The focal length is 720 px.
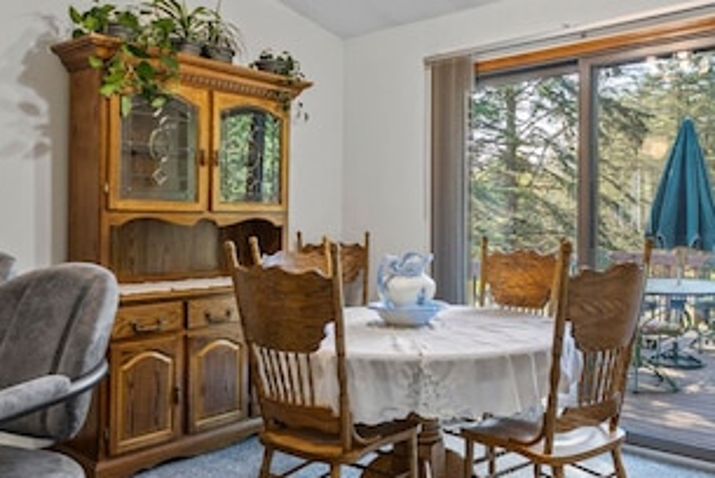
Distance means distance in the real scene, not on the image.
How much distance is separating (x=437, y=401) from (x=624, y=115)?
2092mm

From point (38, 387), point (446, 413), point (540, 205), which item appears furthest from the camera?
point (540, 205)

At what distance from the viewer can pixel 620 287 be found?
201cm

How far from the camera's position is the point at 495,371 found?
2033mm

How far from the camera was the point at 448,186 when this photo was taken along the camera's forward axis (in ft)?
13.1

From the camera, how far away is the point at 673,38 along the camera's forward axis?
3.15m

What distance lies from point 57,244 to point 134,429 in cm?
97

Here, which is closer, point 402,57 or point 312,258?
point 312,258

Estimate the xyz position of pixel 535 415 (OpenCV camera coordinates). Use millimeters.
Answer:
(585, 576, 2286)

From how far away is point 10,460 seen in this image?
160cm

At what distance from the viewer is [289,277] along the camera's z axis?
6.64 ft

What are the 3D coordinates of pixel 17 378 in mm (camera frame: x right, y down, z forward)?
(-734, 304, 1627)

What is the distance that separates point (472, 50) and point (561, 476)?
99.9 inches

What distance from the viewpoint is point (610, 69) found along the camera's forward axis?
3.47 meters

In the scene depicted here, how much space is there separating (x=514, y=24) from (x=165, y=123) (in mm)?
1858

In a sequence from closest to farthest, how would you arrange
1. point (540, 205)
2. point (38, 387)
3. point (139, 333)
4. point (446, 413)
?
point (38, 387) < point (446, 413) < point (139, 333) < point (540, 205)

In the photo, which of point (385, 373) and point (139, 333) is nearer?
point (385, 373)

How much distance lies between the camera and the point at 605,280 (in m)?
2.00

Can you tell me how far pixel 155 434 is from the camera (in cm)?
323

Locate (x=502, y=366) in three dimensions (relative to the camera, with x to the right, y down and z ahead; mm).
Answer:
(424, 369, 2035)

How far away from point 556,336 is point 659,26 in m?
1.90

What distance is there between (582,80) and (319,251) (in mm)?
1589

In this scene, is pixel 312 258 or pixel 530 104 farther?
pixel 530 104
